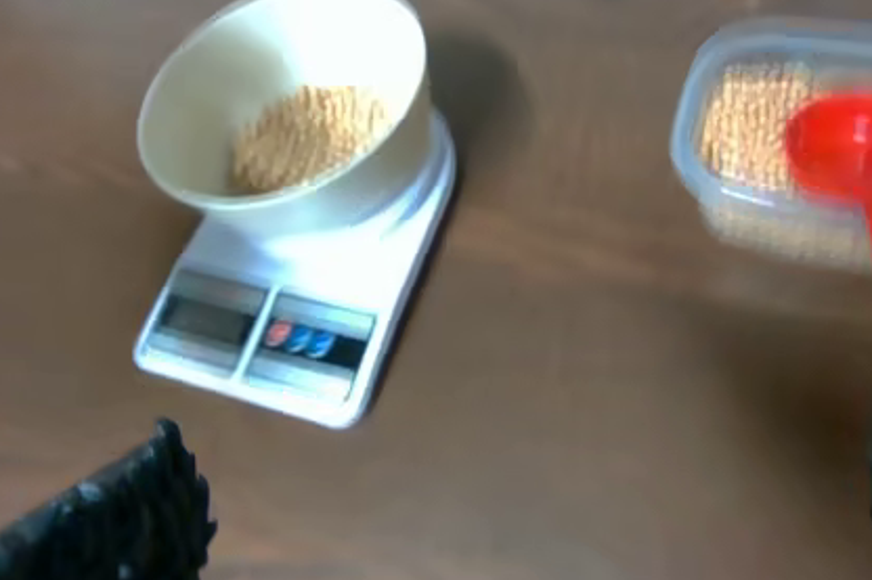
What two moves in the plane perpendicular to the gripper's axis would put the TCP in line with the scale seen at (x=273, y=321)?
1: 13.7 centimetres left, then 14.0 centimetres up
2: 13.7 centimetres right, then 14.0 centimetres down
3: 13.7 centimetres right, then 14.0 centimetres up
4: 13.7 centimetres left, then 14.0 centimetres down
4
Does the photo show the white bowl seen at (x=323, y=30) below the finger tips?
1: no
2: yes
1
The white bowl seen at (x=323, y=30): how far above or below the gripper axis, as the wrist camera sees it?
0.5 centimetres up.
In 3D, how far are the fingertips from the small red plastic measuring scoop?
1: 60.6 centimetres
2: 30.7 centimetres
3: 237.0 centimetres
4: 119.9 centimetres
2
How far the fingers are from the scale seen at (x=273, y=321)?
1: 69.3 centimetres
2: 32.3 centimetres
2
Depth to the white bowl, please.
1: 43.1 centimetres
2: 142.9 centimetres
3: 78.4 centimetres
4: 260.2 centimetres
1
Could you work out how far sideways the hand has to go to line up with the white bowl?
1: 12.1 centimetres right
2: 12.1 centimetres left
2
